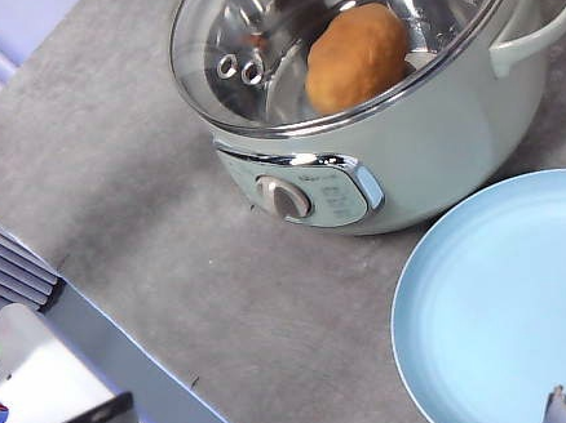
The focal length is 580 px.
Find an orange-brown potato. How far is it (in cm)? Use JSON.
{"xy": [357, 58], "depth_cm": 38.7}
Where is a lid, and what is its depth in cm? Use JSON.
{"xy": [243, 40], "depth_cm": 46.3}
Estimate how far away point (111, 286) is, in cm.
53.4
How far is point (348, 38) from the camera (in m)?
0.393
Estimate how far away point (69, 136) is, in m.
0.658
